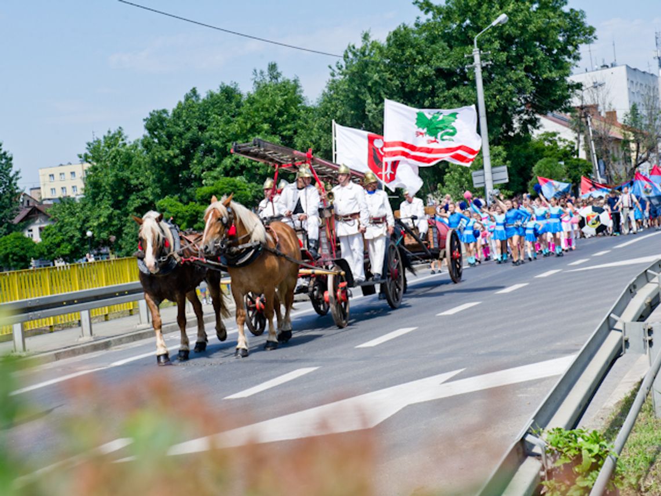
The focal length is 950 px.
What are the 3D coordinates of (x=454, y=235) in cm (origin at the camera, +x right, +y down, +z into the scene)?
(235, -24, 1795)

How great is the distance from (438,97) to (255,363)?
37195 mm

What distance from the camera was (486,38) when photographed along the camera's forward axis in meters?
45.4

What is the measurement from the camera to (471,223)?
27.2m

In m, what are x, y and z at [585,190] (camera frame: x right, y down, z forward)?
(11.54, -2.59, 42.78)

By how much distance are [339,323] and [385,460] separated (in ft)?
38.5

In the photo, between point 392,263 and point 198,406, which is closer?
point 198,406

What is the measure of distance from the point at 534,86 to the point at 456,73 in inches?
161

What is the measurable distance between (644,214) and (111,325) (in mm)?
24746

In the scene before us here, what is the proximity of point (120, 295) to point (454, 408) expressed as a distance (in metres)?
15.9

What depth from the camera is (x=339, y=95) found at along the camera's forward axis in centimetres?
5312

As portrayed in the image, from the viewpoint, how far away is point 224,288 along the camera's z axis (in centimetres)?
2500

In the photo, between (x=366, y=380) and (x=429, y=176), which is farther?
(x=429, y=176)

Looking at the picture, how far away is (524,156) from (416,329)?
40.8 meters

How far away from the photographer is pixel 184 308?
11.4 m

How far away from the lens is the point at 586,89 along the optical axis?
72500mm

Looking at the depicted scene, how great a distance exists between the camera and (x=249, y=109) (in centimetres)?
6216

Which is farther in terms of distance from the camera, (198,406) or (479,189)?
(479,189)

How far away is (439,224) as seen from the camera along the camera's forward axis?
18.3 m

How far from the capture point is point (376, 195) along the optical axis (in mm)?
13969

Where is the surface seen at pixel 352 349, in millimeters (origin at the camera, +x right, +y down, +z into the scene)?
(253, 1150, 10727)

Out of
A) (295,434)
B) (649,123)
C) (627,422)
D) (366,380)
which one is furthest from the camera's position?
(649,123)

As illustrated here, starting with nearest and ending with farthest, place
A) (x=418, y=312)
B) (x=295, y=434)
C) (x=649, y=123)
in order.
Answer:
(x=295, y=434), (x=418, y=312), (x=649, y=123)
